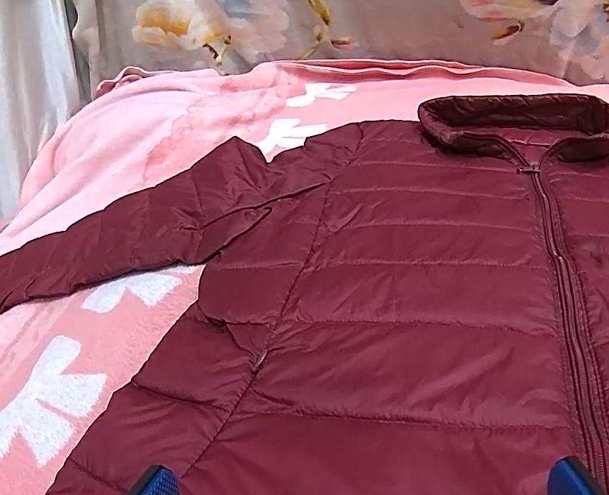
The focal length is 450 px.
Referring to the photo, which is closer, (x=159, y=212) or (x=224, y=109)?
(x=159, y=212)

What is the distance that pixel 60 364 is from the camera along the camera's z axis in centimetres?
30.1

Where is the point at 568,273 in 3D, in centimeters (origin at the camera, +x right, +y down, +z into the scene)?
(16.8, 1.1, 25.4)

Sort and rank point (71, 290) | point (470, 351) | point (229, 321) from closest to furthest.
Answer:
point (470, 351)
point (229, 321)
point (71, 290)

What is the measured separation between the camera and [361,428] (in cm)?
18.4

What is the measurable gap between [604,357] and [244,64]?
763mm

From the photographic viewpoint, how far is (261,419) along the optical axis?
0.204 metres

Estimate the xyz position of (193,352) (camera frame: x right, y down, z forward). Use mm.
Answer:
(-68, 61, 262)

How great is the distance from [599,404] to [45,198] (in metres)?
0.666

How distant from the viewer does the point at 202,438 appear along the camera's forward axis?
203 mm

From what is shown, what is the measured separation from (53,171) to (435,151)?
22.87 inches

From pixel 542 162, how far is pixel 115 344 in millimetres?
413

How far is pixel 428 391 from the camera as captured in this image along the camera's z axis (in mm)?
194

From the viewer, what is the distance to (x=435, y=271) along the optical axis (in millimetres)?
276

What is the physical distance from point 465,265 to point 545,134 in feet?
0.956

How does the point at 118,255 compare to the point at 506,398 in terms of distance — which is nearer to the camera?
the point at 506,398

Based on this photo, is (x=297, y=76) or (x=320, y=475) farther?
(x=297, y=76)

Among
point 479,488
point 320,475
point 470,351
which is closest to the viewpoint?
point 479,488

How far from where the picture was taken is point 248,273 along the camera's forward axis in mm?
323

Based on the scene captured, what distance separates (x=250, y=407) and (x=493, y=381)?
4.74 inches

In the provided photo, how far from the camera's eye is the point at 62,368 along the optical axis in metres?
0.298

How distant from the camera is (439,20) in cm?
62.0

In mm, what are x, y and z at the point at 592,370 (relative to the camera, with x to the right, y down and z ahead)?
(142, 56, 185)
